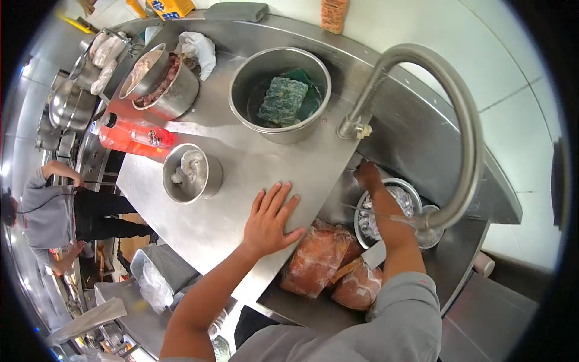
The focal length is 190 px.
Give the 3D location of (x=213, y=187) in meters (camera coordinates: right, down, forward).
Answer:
(-0.164, 0.010, 0.413)

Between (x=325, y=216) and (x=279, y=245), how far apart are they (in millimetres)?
359

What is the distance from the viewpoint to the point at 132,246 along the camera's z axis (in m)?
1.308

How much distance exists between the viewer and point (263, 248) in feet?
1.156

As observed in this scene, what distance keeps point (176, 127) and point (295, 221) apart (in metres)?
0.401

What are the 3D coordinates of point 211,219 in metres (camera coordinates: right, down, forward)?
(-0.172, 0.085, 0.415)

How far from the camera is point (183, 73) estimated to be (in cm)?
35.6

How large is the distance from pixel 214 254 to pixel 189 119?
356 mm

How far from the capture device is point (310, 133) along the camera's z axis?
39.4cm

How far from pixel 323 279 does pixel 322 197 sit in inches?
10.54

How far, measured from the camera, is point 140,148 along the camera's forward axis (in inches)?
14.88

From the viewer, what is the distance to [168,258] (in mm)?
917

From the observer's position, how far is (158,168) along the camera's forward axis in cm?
43.5

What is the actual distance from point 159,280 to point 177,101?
981mm

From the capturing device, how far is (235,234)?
40.4 cm

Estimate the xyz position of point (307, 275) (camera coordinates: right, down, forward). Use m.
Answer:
(0.068, 0.261, 0.479)

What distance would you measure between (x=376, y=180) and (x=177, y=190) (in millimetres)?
516

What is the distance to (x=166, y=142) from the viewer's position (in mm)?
403
